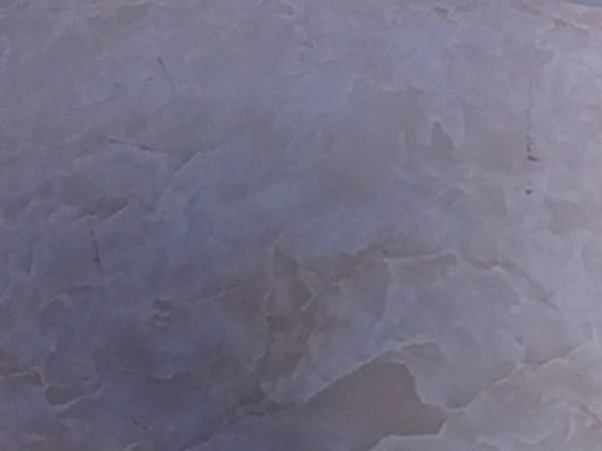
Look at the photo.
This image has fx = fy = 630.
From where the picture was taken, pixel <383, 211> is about 22 cm away.
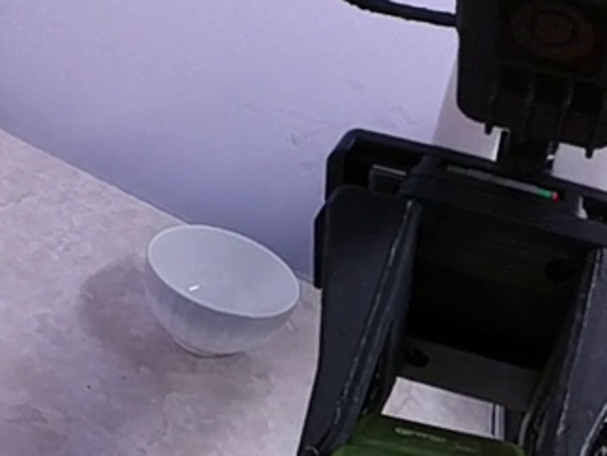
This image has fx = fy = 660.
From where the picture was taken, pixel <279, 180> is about 72 cm away.
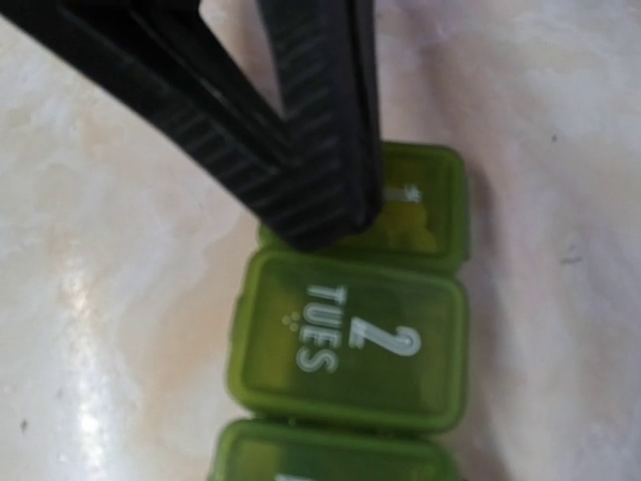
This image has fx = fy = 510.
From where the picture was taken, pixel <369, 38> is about 8 cm away.
